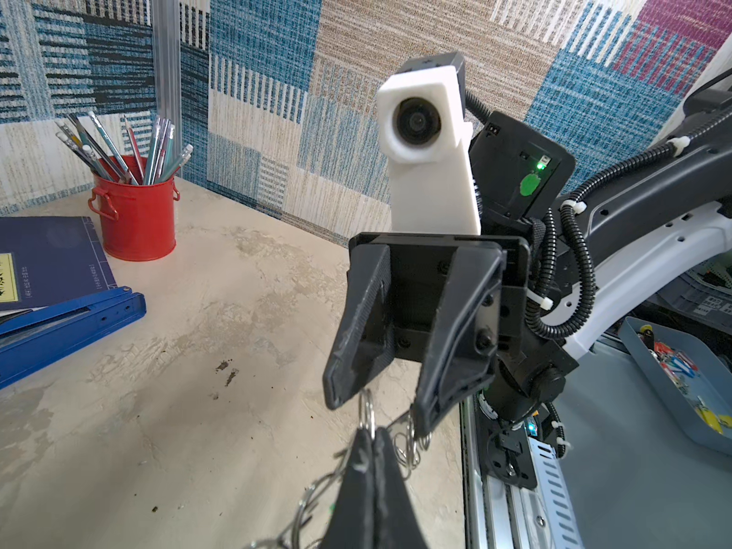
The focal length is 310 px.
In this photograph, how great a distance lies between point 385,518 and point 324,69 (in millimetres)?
661

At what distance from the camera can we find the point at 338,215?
716mm

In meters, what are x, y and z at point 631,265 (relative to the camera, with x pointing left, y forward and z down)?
(-0.272, 0.312, -0.009)

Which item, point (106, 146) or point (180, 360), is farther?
point (106, 146)

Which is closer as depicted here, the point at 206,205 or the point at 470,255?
the point at 470,255

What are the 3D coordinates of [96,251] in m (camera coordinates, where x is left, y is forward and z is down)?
(0.381, 0.440, -0.031)

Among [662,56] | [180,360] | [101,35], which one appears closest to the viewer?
[180,360]

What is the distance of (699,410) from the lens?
1.914 feet

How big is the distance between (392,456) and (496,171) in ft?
0.599

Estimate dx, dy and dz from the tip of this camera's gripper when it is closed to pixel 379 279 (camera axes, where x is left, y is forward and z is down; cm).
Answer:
(-0.6, 5.6, -4.6)

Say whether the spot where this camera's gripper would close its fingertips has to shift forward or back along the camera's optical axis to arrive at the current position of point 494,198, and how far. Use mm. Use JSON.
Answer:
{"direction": "forward", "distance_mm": 114}

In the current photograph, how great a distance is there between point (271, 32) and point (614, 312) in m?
0.682

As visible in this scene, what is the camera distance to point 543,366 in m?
0.357

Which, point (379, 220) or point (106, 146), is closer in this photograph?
point (106, 146)

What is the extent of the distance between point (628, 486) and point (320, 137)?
737 millimetres

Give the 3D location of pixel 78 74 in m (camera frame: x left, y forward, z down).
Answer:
(0.473, 0.503, -0.309)

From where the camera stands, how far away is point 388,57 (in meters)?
0.541

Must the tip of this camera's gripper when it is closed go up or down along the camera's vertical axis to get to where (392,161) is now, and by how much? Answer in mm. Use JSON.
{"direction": "up", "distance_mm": 103}

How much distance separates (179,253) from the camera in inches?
19.72

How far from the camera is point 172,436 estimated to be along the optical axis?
1.003 ft

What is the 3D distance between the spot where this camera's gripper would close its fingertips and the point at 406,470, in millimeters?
302

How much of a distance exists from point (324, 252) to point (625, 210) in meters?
0.487

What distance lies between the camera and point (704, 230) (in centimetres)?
28.4

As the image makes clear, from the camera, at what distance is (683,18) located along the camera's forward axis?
43.7 cm

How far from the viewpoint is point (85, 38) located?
19.39 inches

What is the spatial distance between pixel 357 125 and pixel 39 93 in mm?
499

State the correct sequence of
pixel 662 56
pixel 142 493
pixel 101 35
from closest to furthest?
pixel 142 493
pixel 662 56
pixel 101 35
